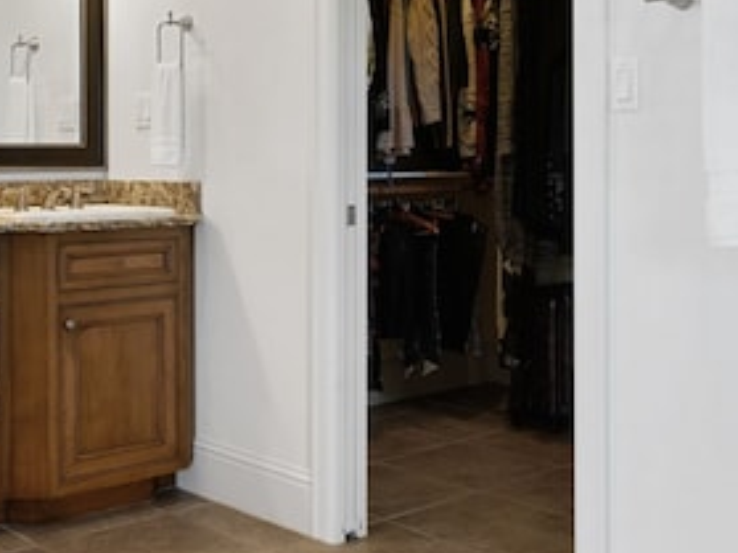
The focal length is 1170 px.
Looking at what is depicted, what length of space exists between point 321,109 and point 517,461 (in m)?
1.65

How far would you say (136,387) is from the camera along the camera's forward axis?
142 inches

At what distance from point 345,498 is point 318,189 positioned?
89cm

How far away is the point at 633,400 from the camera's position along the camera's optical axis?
2.69 metres

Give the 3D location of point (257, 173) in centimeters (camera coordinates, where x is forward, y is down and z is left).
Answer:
(355, -31, 34)

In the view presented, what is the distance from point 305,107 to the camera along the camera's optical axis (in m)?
3.37

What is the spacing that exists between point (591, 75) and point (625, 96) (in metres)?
0.10

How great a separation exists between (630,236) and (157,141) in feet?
5.45

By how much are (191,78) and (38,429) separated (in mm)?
1219

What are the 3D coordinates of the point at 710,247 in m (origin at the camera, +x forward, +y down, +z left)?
(2.51, -0.07, -0.69)

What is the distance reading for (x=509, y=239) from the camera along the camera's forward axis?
450cm

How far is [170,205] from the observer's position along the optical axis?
151 inches

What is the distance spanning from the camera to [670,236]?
8.50ft

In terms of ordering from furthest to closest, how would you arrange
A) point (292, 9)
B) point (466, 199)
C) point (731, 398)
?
point (466, 199) → point (292, 9) → point (731, 398)

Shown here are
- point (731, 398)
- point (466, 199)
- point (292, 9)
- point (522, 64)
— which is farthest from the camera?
point (466, 199)

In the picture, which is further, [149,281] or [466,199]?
[466,199]

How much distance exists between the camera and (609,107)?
2.66m

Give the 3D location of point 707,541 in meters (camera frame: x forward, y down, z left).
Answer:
(2.60, 0.54, -0.69)

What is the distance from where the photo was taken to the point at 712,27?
2351 mm

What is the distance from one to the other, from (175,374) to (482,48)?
6.82ft

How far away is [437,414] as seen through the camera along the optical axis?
503cm

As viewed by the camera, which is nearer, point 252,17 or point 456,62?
point 252,17

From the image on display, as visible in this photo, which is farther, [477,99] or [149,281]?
[477,99]
